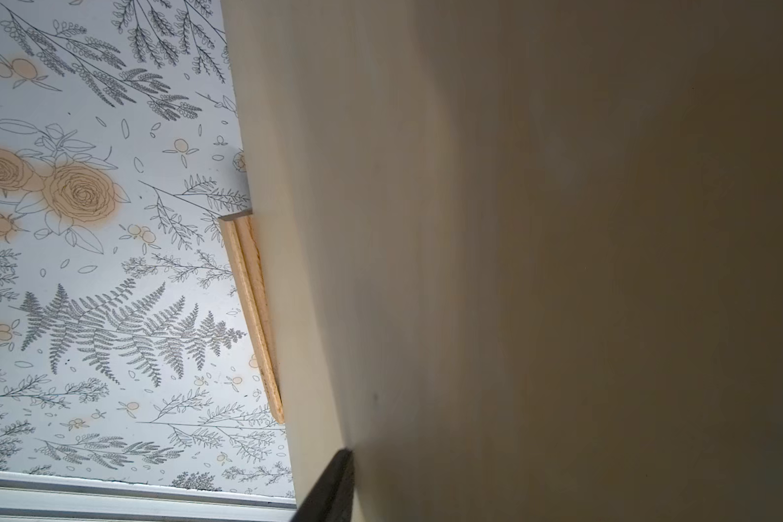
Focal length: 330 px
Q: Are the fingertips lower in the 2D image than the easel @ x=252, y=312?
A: yes
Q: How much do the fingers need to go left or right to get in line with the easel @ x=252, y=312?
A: left: 14.1 cm
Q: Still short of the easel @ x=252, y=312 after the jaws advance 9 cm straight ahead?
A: yes
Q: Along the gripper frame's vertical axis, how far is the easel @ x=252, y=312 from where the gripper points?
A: down: 6.3 cm
